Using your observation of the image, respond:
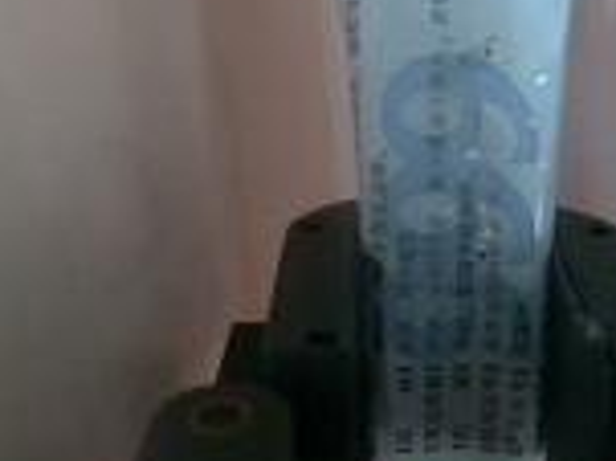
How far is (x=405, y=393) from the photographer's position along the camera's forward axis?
0.305 ft

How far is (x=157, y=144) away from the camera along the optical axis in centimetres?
15.4

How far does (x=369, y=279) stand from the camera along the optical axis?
9.1cm

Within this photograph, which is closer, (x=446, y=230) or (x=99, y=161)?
(x=446, y=230)

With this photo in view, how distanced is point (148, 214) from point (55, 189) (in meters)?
0.02

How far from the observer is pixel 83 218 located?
161 mm

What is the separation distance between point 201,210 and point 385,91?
73 millimetres

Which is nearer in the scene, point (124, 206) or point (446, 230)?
point (446, 230)

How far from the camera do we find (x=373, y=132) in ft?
0.29

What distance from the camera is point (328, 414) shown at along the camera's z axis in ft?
0.25

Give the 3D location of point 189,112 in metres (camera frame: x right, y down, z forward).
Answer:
(-0.020, -0.020, 0.150)

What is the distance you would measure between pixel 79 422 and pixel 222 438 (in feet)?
0.36

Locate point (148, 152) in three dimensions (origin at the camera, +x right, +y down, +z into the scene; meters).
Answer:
(-0.027, -0.013, 0.154)

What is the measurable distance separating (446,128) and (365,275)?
1.7 cm

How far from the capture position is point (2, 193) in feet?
0.55

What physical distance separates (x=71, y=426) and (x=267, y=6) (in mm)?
87

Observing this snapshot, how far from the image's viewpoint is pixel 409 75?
8.5 cm

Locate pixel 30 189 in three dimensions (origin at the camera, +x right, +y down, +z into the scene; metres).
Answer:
(-0.050, -0.007, 0.164)

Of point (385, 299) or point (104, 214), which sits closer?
point (385, 299)

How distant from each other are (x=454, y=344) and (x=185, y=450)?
34mm

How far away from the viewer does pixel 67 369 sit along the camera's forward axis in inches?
6.67
